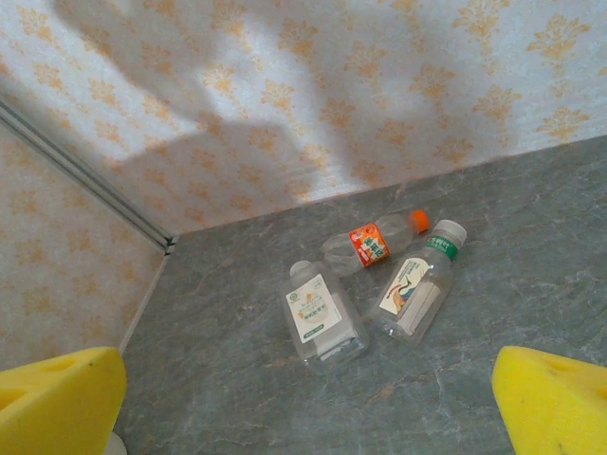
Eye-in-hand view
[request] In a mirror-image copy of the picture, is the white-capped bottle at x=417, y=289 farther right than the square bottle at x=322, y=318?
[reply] no
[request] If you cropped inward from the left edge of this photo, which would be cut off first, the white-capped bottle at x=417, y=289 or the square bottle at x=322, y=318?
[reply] the square bottle
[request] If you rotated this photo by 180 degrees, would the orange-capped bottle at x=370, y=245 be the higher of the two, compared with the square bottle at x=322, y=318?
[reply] no
